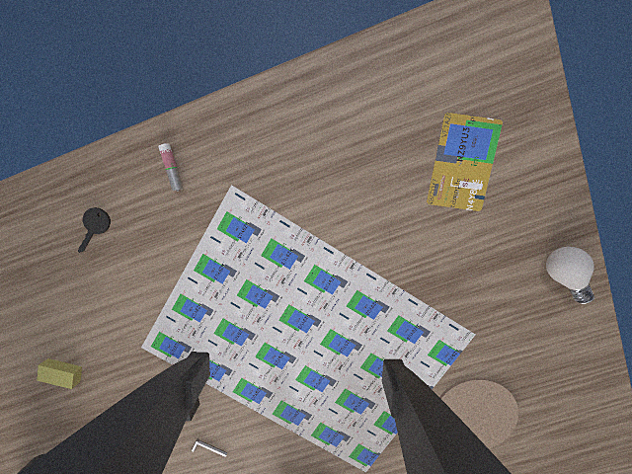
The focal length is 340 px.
The horizontal offset in the image from the tool tip to the key at (x=94, y=224) is 22.0 centimetres to the left.
Measured left/right from the fingertips, the coaster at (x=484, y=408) sits 19.1 centimetres to the right.
Relative to where the gripper currently aims, the card lies 14.7 centimetres to the right and 10.3 centimetres up.
